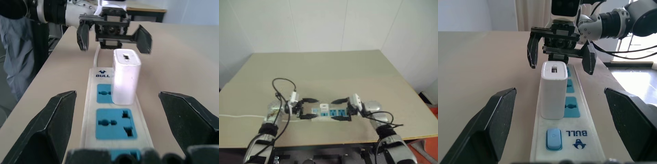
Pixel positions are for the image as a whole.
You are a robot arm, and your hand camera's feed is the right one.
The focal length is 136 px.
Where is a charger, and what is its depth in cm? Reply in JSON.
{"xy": [554, 90], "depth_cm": 11.6}
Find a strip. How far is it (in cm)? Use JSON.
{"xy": [574, 137], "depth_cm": 11.6}
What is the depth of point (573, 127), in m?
0.125
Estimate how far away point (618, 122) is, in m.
0.083
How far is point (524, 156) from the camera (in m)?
0.132
